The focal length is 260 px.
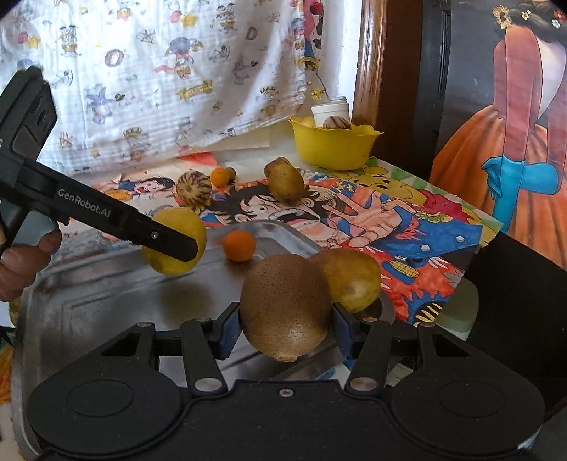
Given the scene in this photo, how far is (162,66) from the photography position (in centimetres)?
35.2

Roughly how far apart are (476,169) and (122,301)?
33.81 inches

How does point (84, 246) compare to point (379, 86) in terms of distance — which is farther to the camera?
point (379, 86)

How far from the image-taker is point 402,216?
34.1 cm

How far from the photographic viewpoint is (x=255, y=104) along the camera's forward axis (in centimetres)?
51.7

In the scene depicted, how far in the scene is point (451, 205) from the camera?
0.458 m

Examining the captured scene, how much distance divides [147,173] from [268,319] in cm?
47.4

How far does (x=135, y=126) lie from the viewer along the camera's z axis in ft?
1.250

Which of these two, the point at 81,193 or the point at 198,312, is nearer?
the point at 81,193

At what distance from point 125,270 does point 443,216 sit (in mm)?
387

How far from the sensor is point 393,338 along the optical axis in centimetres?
8.3

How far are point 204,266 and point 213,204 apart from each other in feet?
0.514

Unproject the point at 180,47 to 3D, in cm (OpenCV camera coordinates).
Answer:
(-19.0, -35.4, 35.0)

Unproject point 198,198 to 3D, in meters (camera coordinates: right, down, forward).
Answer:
(-0.124, -0.065, 0.356)

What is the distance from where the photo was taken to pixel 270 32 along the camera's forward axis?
0.448 metres

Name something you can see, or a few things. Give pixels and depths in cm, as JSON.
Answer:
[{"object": "lemon", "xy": [177, 220], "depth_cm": 19.8}, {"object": "cartoon mat", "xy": [372, 213], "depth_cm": 36.3}, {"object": "yellow bowl", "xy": [335, 145], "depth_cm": 50.1}, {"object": "white cup", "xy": [331, 110], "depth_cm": 49.6}, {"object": "brown kiwi", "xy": [285, 305], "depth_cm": 11.4}, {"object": "yellow-brown fruit", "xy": [351, 278], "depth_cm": 18.2}]

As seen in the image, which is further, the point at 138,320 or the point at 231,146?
the point at 231,146

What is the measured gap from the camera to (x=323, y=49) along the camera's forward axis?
0.563m
